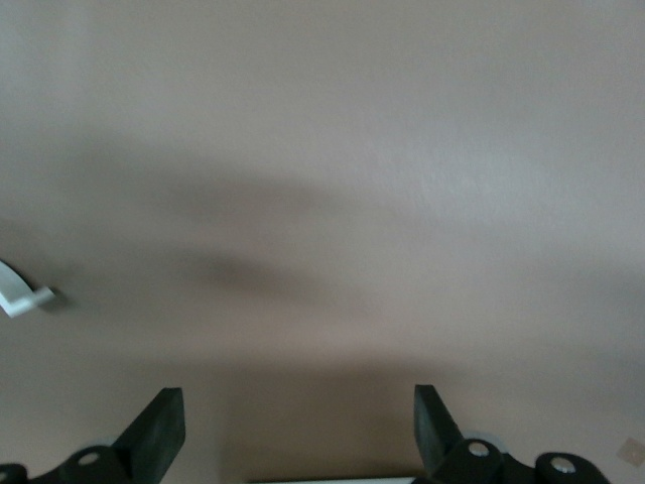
The spot at column 240, row 68 lies at roughly 12.1 in from the camera.
The z-distance from the camera to the spot at column 527, row 460 is 14.9 in.
Of the spot at column 137, row 397 and the spot at column 279, row 34, the one nearer the lens is the spot at column 279, row 34.
The scene depth at the spot at column 419, row 30 is 12.0 in.
The distance from the spot at column 141, row 337 to the spot at column 279, row 34 is 11.1 in.
From where the picture was taken, the spot at column 141, row 337 is about 13.7 in away.
The spot at column 539, row 394 has a depth from the camera of 14.4 in.
